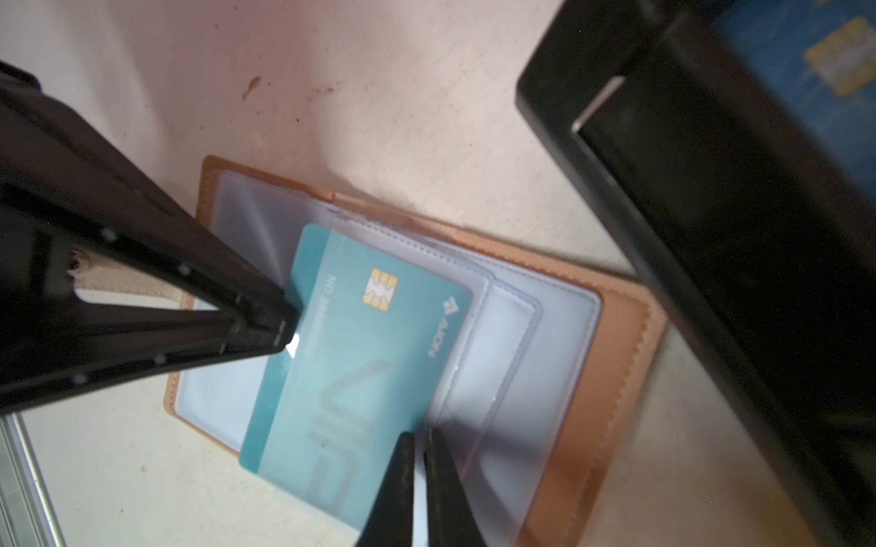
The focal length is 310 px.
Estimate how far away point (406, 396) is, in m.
0.094
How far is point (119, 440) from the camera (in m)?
0.155
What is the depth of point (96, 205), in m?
0.063
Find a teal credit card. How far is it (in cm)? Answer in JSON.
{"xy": [351, 382], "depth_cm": 9.8}
